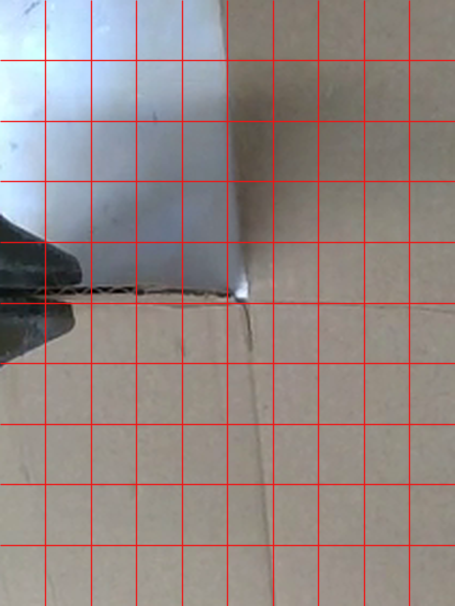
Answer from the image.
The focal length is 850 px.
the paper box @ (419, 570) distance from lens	7.1 inches.
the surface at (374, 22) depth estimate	5.4 inches.
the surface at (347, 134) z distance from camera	5.7 inches.
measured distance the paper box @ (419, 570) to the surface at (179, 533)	2.2 inches.
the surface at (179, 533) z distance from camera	7.9 inches.
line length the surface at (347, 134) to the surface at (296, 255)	1.0 inches.
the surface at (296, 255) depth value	6.3 inches.
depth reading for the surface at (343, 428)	6.8 inches.
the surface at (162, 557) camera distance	8.1 inches.
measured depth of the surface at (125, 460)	7.7 inches.
